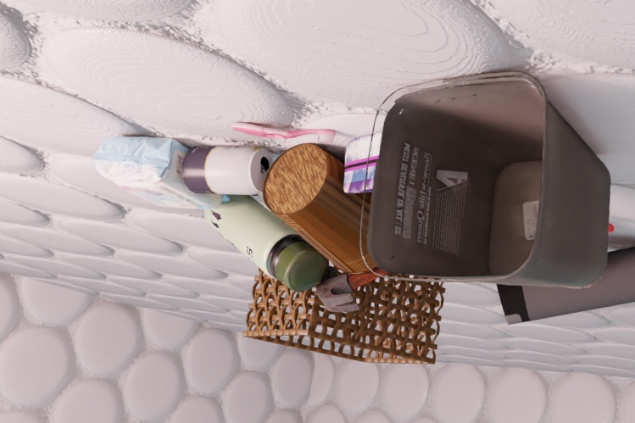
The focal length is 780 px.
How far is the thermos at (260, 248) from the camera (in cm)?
115.1
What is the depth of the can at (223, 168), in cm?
103.1
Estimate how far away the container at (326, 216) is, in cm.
103.0
